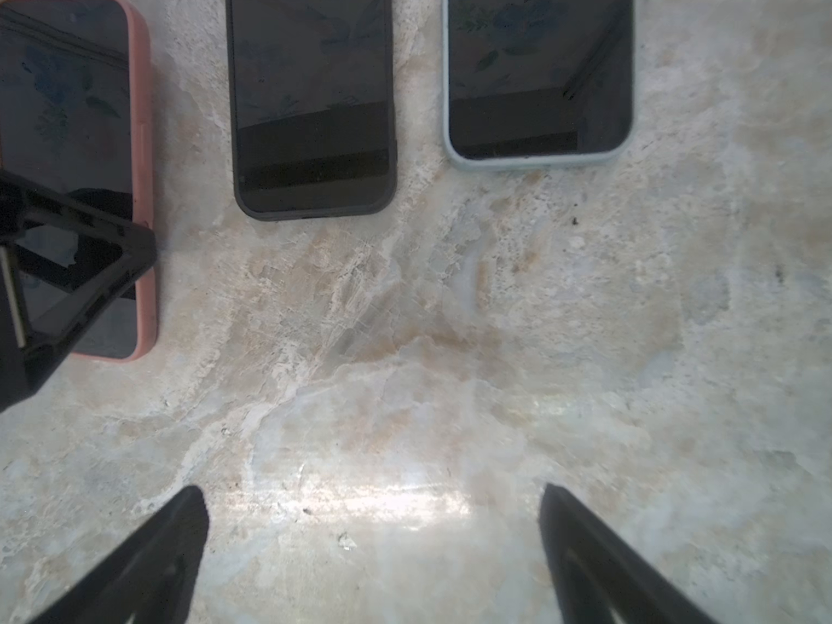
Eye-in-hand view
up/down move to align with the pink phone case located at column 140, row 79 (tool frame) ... 0.095 m up
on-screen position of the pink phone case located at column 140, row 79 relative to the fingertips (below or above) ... above
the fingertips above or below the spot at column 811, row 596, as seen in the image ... above
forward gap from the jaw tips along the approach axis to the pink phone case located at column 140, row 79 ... 0.125 m
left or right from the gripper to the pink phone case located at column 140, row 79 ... left
